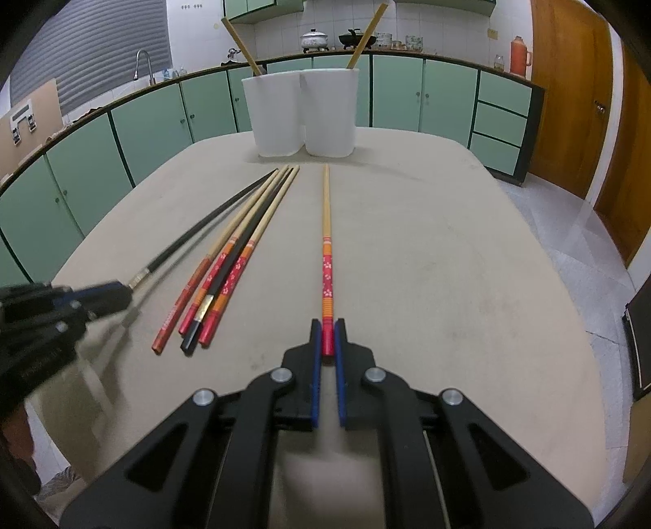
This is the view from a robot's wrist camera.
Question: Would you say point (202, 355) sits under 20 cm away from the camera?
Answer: Yes

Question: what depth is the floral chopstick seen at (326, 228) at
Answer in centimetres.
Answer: 19.4 cm

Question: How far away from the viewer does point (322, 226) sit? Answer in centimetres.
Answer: 20.2 cm

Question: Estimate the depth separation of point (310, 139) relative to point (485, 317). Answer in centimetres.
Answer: 16.7 cm

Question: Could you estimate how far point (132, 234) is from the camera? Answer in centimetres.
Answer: 22.1 cm

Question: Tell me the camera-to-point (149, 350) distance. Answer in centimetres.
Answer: 12.5 cm

